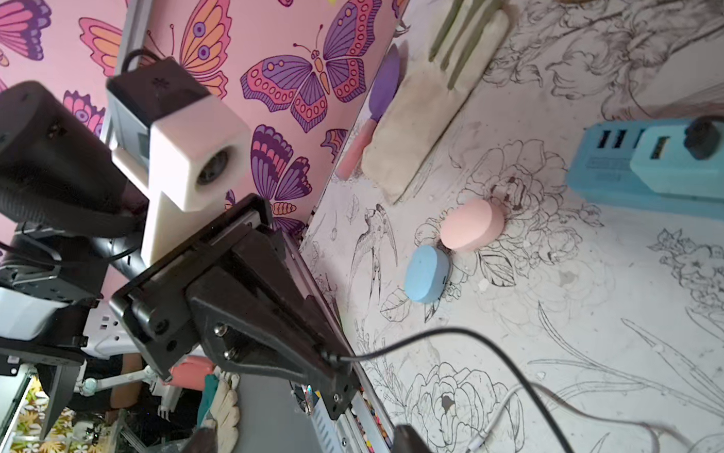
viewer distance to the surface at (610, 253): 29.3cm
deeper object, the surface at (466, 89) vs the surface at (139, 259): the surface at (466, 89)
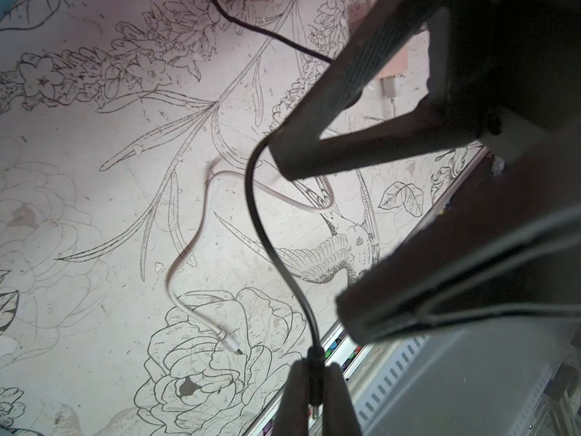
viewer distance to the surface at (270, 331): 25.5cm
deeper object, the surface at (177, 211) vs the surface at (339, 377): the surface at (177, 211)
